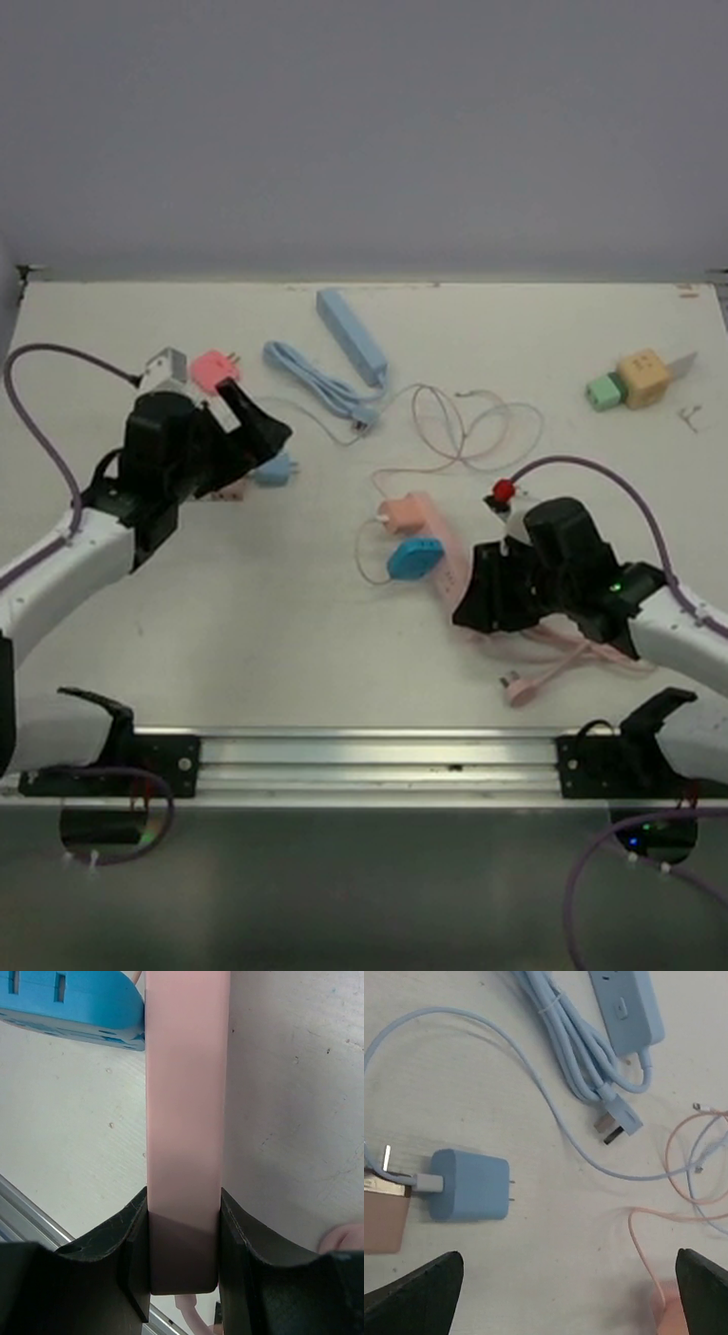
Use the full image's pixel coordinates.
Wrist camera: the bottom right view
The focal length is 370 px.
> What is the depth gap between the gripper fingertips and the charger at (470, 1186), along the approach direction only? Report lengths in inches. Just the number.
2.8
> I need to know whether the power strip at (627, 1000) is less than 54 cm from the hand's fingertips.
yes
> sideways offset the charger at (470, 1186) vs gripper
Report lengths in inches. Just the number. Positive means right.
-2.5
